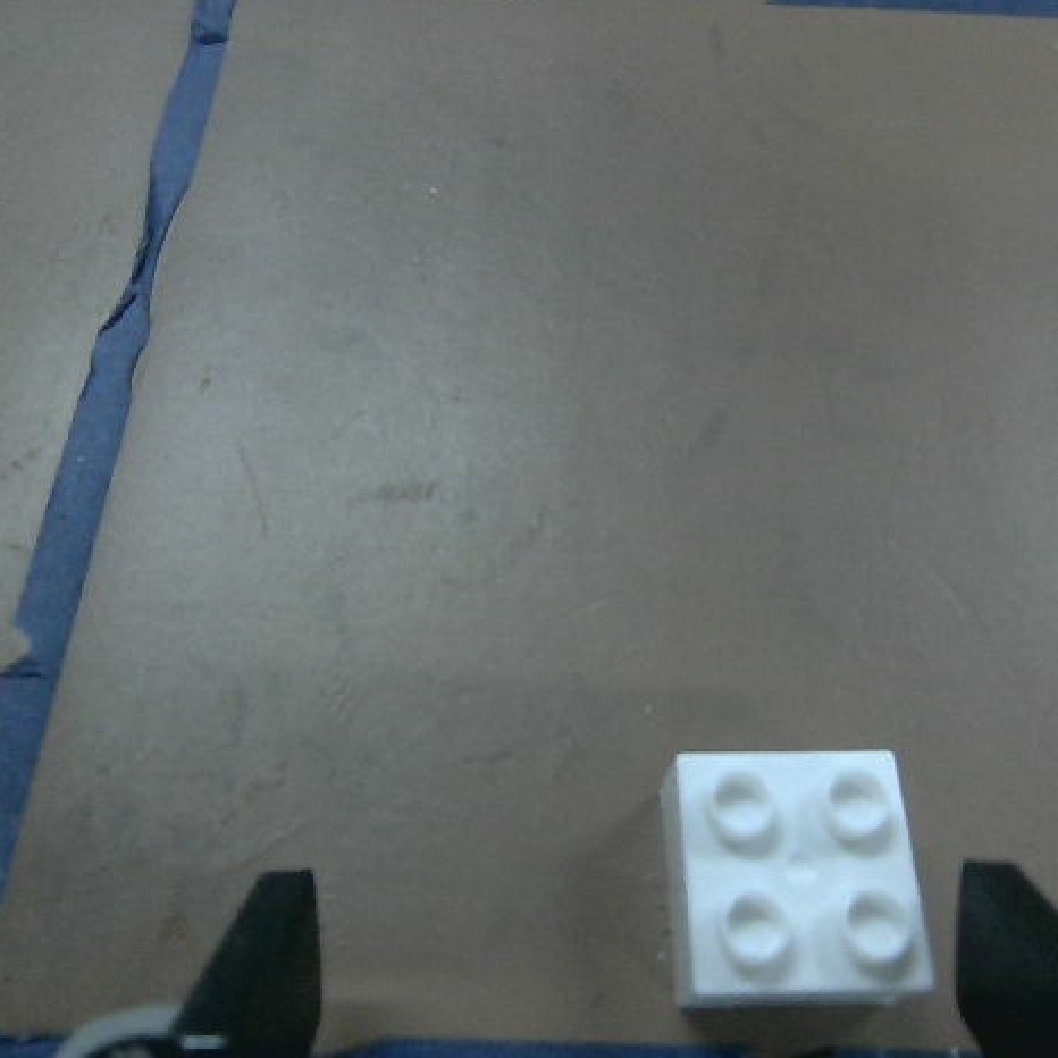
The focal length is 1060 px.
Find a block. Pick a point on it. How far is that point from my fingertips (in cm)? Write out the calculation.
Where the fingertips would meet: pixel (631, 893), depth ≈ 16.0 cm
Block: pixel (788, 847), depth ≈ 14.5 cm
Forward = object depth − fingertip depth = 14.5 − 16.0 = -1.5 cm
Right of the fingertips ≈ 2.1 cm
Down from the fingertips ≈ -1.2 cm
Straight-line distance = √(forward² + right² + down²) = √((-1.5)² + 2.1² + (-1.2)²) = 2.8 cm
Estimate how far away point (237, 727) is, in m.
0.173
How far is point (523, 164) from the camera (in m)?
0.235
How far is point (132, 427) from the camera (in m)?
0.199
